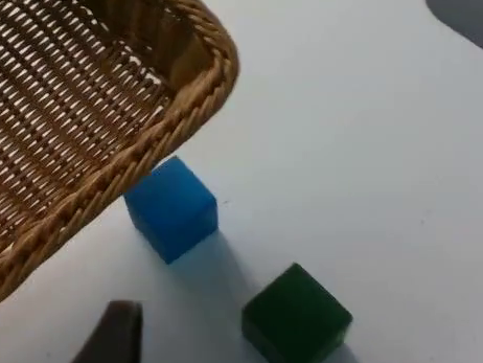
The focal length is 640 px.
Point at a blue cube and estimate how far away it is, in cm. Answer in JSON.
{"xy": [171, 206], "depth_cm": 45.0}
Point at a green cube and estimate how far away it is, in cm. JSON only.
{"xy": [295, 321], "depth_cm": 40.1}
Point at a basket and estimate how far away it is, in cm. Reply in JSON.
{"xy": [23, 64], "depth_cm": 43.0}
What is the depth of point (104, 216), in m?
0.512
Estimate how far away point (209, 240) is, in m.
0.492
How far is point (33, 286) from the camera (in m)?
0.484
